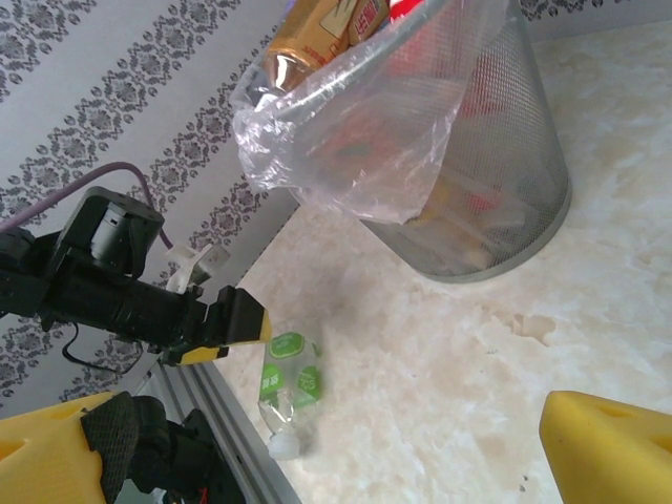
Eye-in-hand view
Query: Is the camera more than 200 millimeters away from the spot at pixel (x=144, y=339)?
Result: Yes.
Query: Along the camera's optical axis, how much farther is the spot at pixel (x=271, y=223) than the spot at pixel (x=297, y=169) (millimetres)?
Result: It's 552 millimeters deeper.
Query: How far away from the viewer does the spot at pixel (x=459, y=426) sit (millimetres)?
Result: 373 millimeters from the camera.
Query: Is the spot at pixel (x=488, y=315) in excess of 900 millimeters from the lens?
Result: No.
